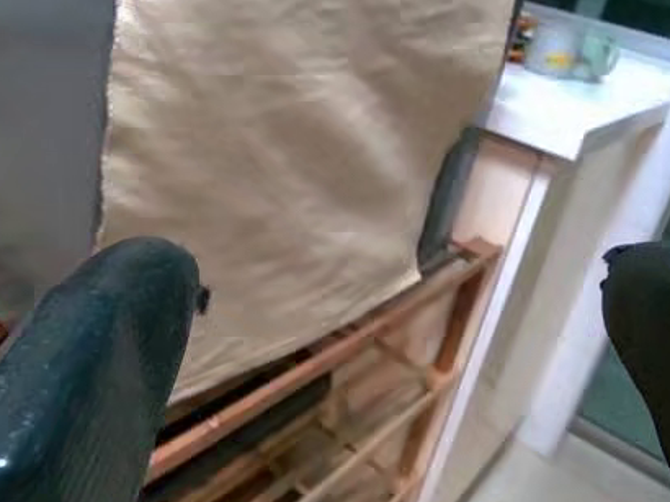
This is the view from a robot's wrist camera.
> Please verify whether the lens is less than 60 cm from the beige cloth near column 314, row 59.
yep
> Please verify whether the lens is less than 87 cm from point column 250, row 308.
yep
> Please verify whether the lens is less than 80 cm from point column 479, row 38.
yep
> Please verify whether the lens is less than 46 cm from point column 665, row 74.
nope
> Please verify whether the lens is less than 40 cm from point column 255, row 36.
yep
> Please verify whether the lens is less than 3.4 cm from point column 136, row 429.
nope
